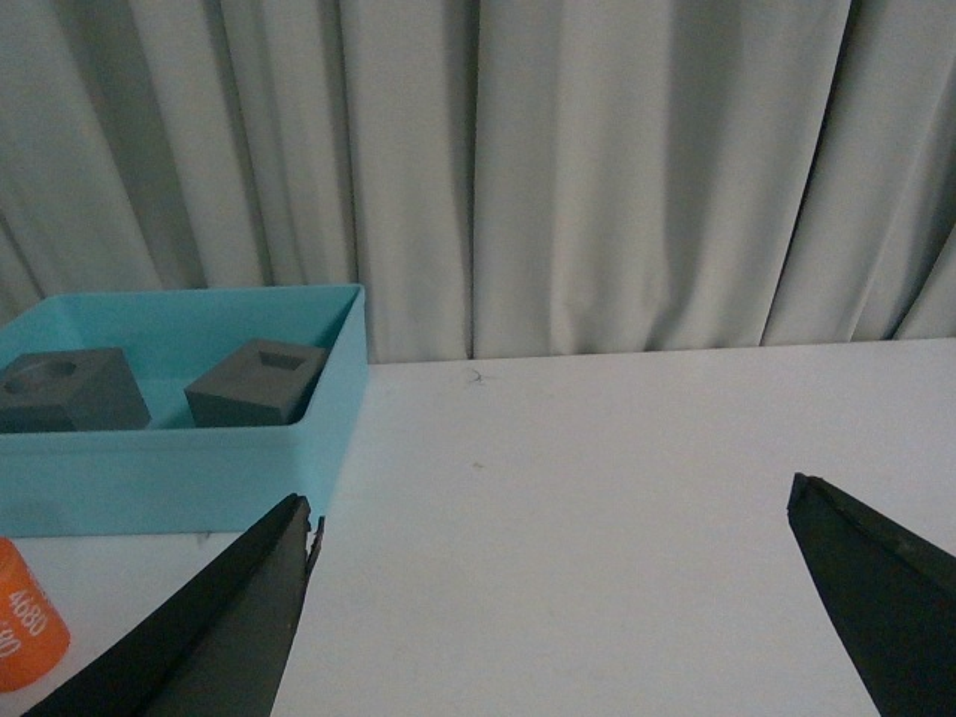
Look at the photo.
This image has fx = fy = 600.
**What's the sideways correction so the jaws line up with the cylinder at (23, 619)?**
left by 0.266 m

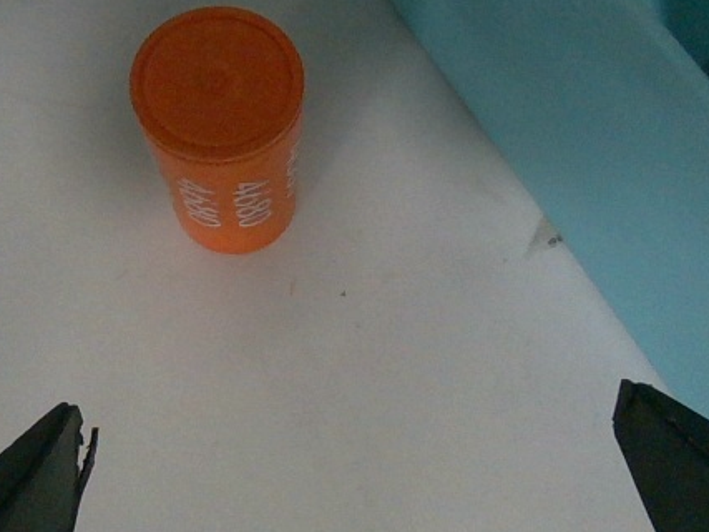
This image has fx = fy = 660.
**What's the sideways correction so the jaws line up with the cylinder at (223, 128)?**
left by 0.020 m

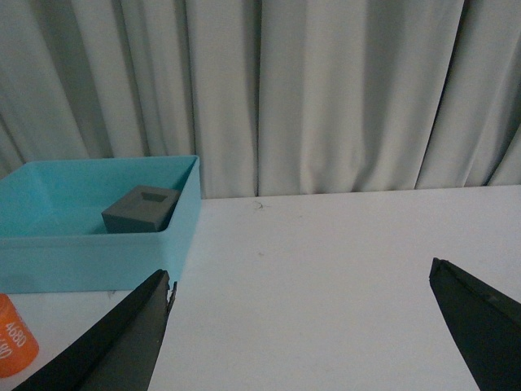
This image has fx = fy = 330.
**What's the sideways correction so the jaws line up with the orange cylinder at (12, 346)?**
left by 0.267 m

